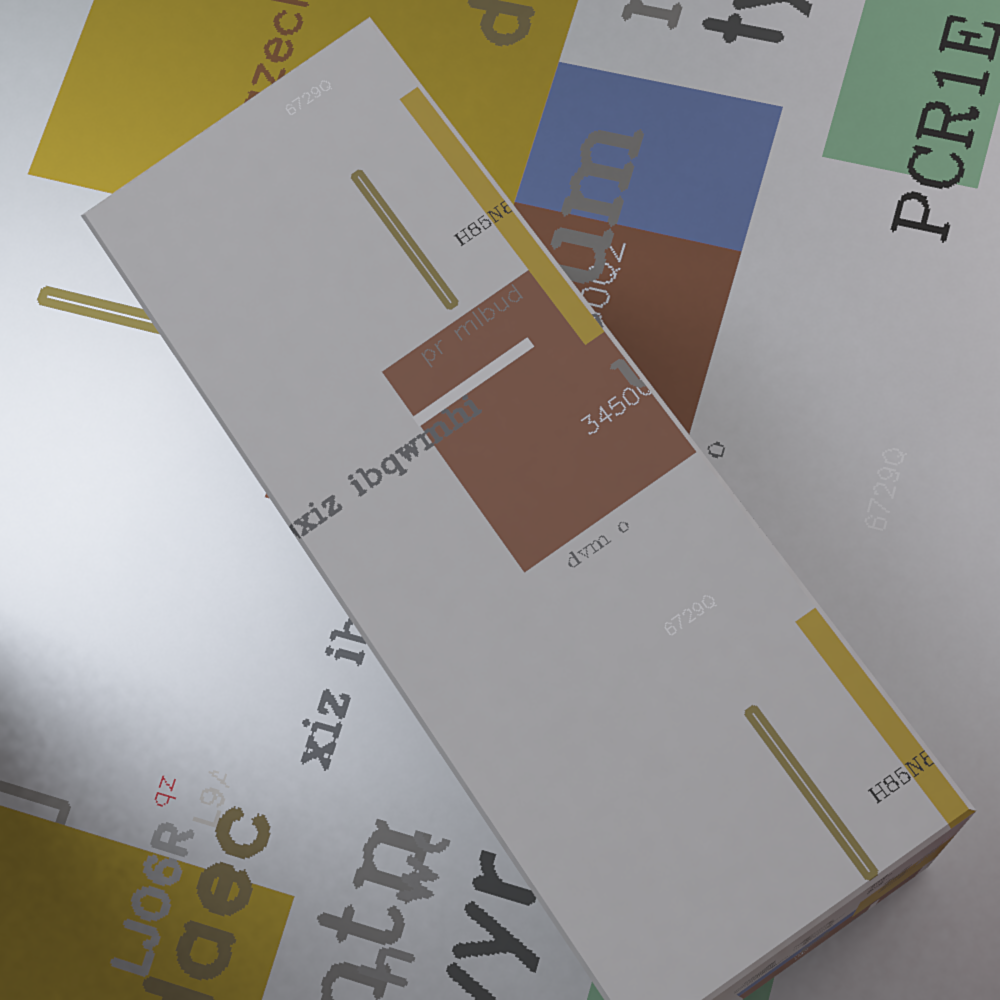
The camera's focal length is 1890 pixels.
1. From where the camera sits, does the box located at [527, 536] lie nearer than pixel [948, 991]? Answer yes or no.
Yes.
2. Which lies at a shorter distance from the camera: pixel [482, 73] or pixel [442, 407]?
That's pixel [442, 407].
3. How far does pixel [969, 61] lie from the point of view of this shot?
Roughly 419 mm.
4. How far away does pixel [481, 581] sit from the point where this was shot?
Depth: 296 mm.
